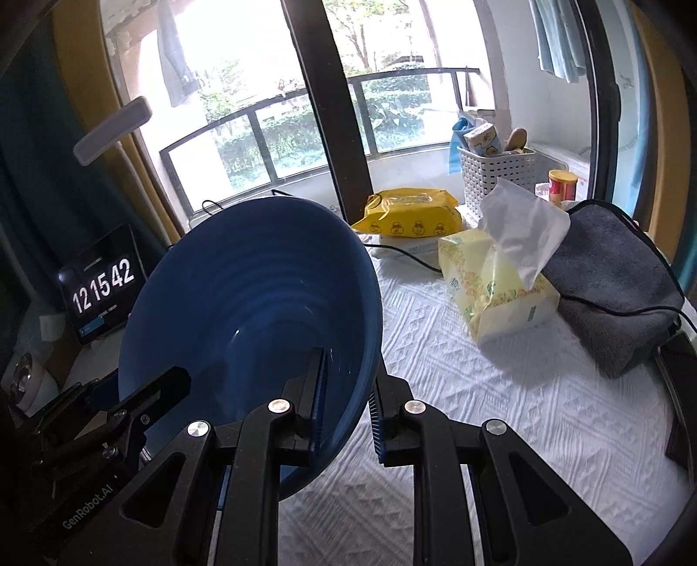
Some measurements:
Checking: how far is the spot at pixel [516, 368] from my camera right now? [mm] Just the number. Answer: 190
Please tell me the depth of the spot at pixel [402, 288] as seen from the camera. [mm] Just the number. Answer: 310
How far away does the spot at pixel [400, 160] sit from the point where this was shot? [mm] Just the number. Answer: 1732
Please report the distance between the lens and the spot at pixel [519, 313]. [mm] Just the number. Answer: 196
